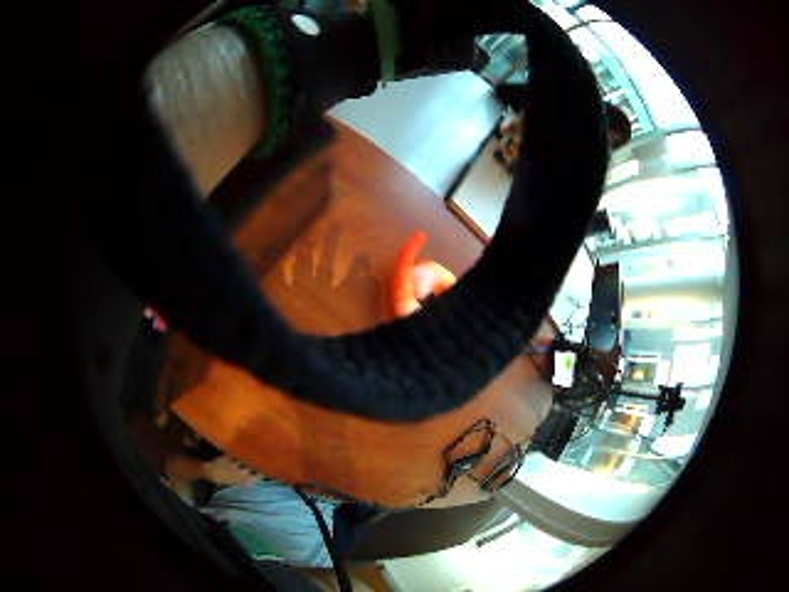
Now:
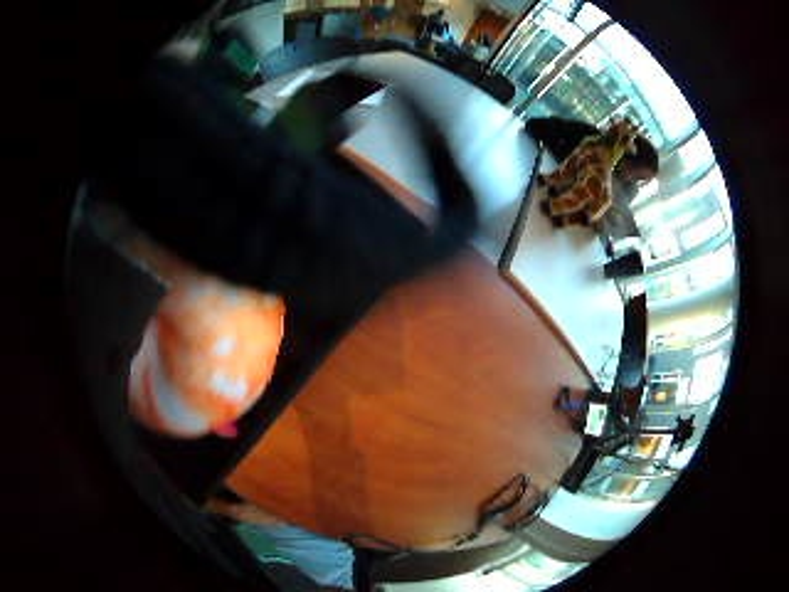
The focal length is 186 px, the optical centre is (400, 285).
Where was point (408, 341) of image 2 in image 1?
[349, 253]
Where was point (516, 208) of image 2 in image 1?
[470, 157]
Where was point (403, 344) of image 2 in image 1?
[344, 255]
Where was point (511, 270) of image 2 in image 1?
[455, 201]
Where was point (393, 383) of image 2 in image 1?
[335, 292]
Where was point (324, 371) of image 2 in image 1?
[272, 279]
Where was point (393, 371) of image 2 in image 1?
[335, 280]
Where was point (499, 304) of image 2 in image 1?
[442, 231]
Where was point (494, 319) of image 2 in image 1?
[437, 243]
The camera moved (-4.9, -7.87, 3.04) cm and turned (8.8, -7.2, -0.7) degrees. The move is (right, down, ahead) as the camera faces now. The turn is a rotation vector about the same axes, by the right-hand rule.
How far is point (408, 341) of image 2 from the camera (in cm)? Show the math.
Same point in image 1: (349, 253)
Lens distortion: small
Corrected for the turn = (349, 253) rotated by (-8.8, 7.2, 0.7) degrees = (374, 282)
Parallax in y = 282 - 341 = -59 px
Pixels from centre = 282 - 285 = -3 px
Depth = (focal length × move down - pixels from centre × move ahead) / parallax = (186 × (-7.87) - (-3) × 3.04) / (-59) = (-1463.82 - (-9.12)) / (-59) = -1454.7 / (-59) = 24.7 cm
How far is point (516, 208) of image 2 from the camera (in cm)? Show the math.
Same point in image 1: (470, 157)
Lens distortion: too large to triangulate
Estimated depth ≈ 35.8 cm
